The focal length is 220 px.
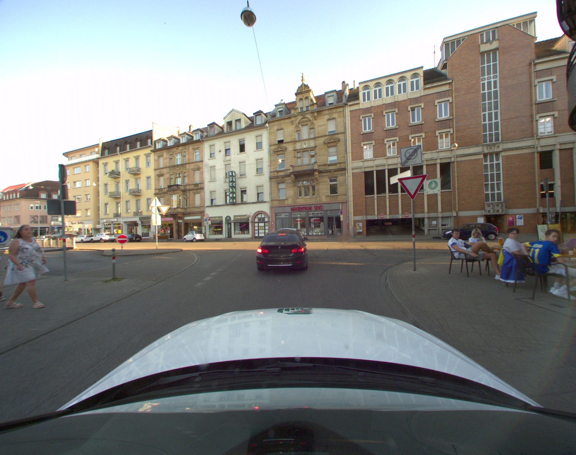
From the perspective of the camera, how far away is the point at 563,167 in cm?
2023

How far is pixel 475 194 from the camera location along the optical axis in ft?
73.6

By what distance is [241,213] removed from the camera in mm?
32318

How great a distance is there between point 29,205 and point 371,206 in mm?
84820

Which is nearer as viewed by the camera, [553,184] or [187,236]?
[553,184]

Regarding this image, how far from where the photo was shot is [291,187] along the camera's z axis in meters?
29.6

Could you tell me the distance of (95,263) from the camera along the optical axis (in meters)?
10.9

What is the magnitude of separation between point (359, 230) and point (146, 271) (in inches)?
887

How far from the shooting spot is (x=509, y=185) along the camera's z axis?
21.4 m

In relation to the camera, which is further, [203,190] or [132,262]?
[203,190]

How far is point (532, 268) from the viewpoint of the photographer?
4020 mm

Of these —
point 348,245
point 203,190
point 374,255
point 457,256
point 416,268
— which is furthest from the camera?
point 203,190

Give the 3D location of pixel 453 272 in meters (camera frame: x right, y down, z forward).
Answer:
(4.54, 1.29, 6.04)

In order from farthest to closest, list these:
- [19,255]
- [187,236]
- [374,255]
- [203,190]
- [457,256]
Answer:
1. [203,190]
2. [187,236]
3. [374,255]
4. [457,256]
5. [19,255]

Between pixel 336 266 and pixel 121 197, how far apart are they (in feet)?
161

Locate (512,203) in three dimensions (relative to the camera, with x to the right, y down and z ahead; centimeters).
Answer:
(2185, -223, 2135)

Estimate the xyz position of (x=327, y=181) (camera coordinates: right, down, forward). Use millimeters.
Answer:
(4505, -5735, 27824)

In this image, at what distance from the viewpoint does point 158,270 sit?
8.67 meters

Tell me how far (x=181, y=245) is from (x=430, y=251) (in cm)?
2163

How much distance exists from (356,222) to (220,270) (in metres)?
21.5

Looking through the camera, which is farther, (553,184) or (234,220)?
(234,220)

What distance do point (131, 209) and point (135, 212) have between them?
146 centimetres

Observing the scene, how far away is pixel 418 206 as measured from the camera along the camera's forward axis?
2438 cm
